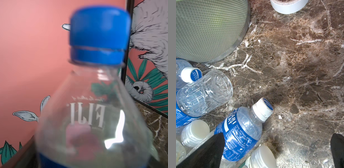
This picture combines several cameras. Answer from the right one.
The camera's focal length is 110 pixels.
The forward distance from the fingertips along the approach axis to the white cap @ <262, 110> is 3 in.
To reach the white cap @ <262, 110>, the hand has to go left.
